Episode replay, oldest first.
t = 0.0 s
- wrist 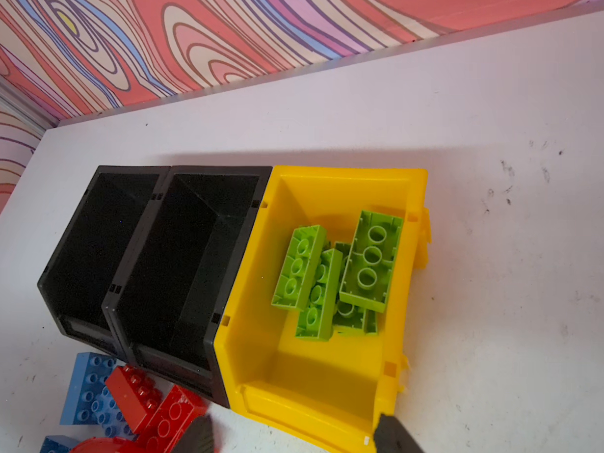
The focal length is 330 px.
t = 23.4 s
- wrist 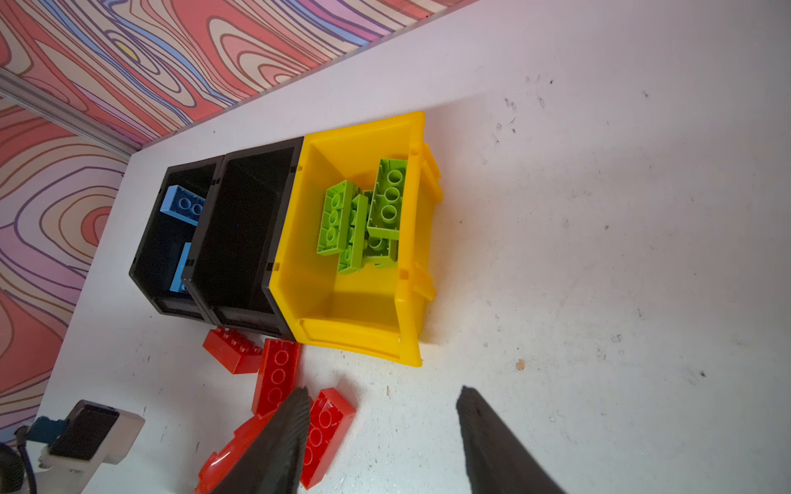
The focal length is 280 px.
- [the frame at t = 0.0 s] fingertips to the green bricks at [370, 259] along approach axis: 15.3 centimeters
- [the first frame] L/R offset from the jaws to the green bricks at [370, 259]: Right: 5.3 centimeters
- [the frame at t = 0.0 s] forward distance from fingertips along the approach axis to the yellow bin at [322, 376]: 13.6 centimeters
